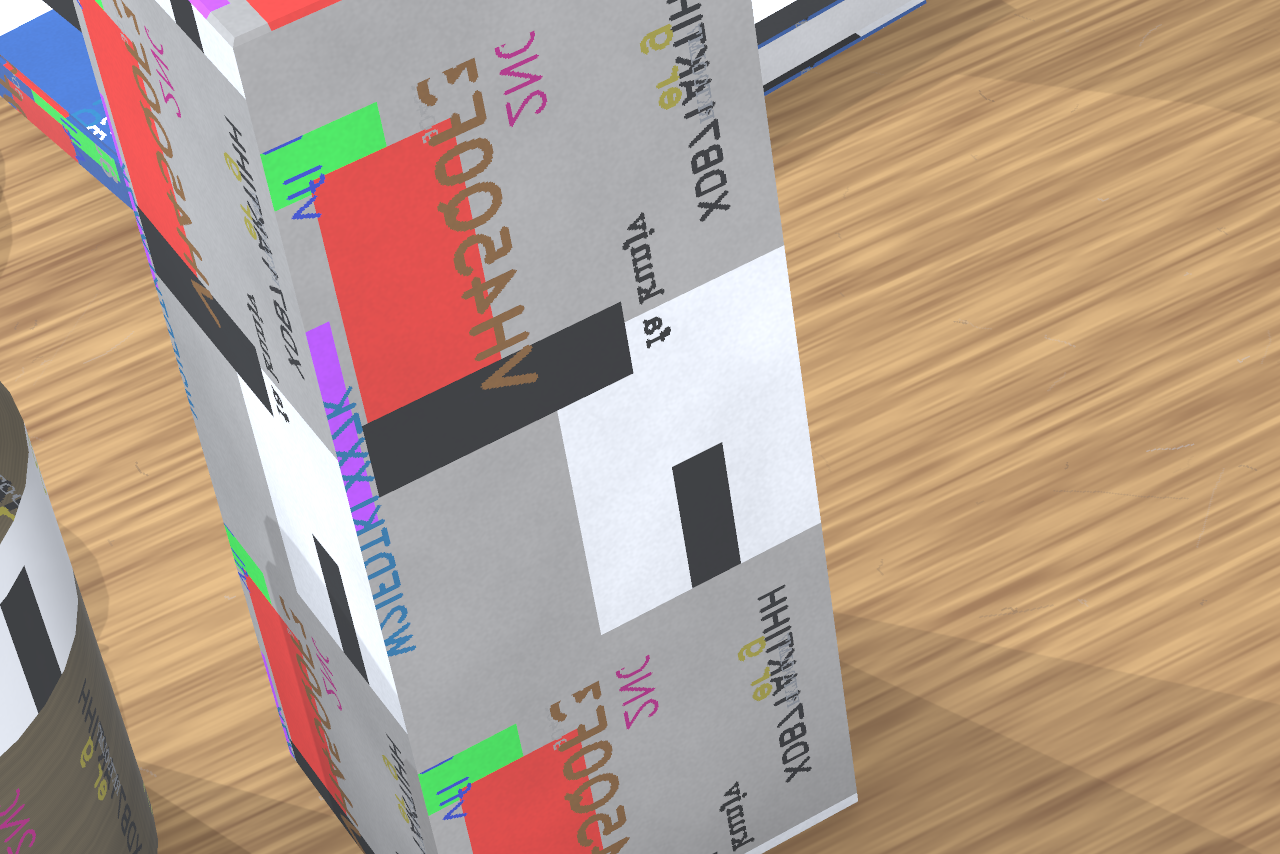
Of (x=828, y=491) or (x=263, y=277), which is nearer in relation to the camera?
(x=263, y=277)

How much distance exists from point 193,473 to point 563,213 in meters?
0.207

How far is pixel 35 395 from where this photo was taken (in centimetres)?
70.2

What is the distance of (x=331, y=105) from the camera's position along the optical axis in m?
0.459

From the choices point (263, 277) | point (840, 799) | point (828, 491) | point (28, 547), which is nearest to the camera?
point (263, 277)

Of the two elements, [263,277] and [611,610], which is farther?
[611,610]

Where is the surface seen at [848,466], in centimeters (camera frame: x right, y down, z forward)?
(3.8, 0.7, 65.7)

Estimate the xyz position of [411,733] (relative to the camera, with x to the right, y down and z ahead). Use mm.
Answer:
(-34, 45, 530)

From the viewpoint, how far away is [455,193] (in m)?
0.477

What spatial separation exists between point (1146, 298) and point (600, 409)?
0.645 ft

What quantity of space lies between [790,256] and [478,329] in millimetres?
218

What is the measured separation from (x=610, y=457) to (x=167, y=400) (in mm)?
196

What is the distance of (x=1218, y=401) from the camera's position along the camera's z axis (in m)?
0.657

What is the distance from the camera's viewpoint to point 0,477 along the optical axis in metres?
0.534

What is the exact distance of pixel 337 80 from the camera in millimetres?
457

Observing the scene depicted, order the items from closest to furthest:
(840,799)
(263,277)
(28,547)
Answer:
1. (263,277)
2. (28,547)
3. (840,799)

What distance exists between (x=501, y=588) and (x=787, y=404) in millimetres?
51

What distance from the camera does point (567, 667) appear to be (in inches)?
21.26

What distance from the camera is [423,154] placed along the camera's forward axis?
1.545 ft

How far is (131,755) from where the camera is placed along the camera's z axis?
0.591 meters

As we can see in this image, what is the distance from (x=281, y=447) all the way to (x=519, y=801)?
0.234 feet

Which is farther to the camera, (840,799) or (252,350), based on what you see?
(840,799)

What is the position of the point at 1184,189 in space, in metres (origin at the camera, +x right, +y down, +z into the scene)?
(0.107, -0.047, 0.703)
